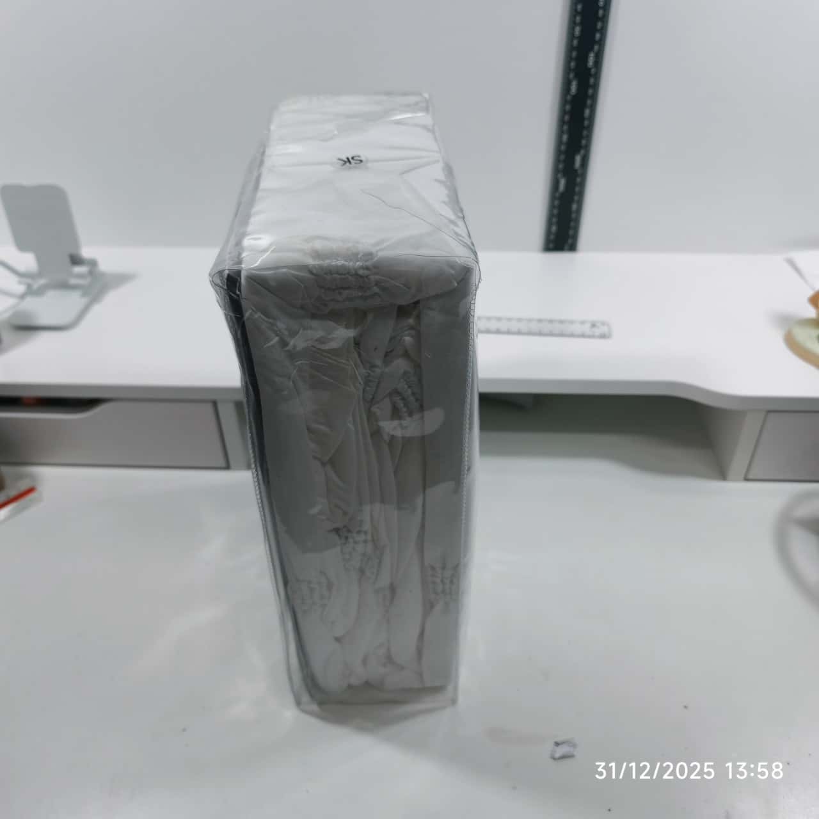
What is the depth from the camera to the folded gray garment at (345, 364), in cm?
47.7
